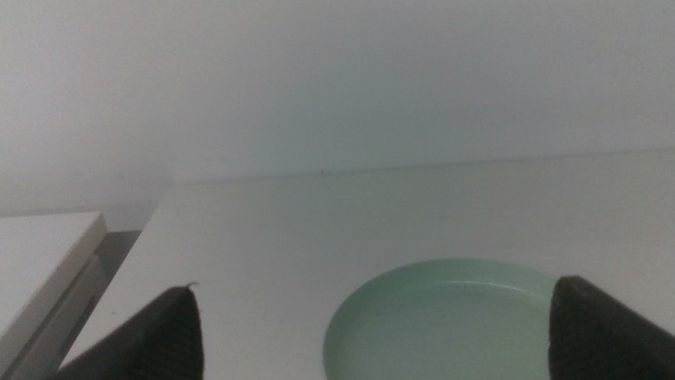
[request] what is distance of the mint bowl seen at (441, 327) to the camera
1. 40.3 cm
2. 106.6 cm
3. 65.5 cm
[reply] 1.
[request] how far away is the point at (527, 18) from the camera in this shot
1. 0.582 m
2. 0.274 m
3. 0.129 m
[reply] 1.
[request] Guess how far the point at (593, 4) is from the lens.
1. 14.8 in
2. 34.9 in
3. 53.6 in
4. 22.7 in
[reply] 4.
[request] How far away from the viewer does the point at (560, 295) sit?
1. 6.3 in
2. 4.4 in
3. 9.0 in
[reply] 2.
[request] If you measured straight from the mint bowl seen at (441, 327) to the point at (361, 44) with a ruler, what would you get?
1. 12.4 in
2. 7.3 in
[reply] 1.
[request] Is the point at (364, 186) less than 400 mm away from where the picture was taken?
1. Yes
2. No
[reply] 2.
